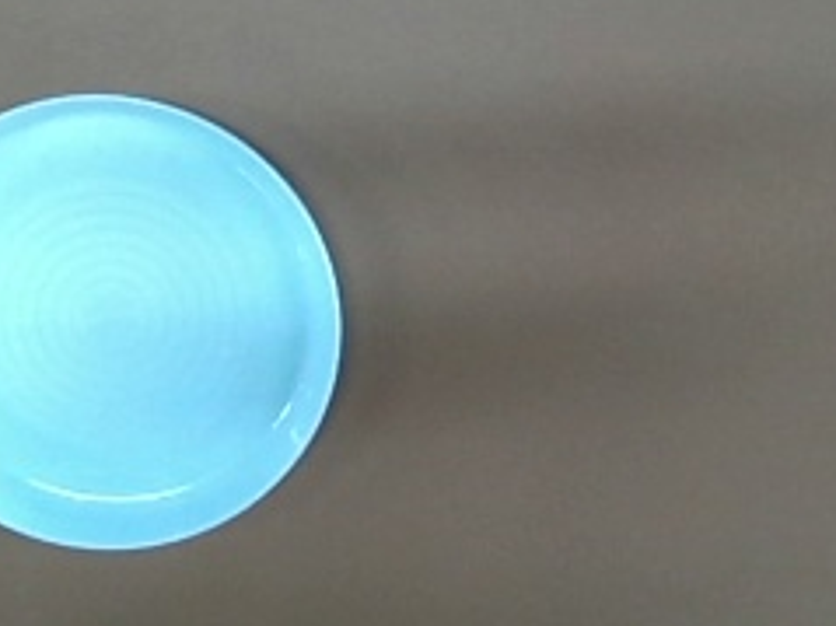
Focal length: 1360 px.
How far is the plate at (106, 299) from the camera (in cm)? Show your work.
Real size ~ 18.4 cm
Edge pixels: (104, 96), (104, 547)
Size in the image = 547 - 96 = 451 px
Depth = focal length * real size / size in the image = 1360 * 18.4 / 451 = 55.5 cm
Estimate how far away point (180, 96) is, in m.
0.53
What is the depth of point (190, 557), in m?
0.56
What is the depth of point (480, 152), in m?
0.53
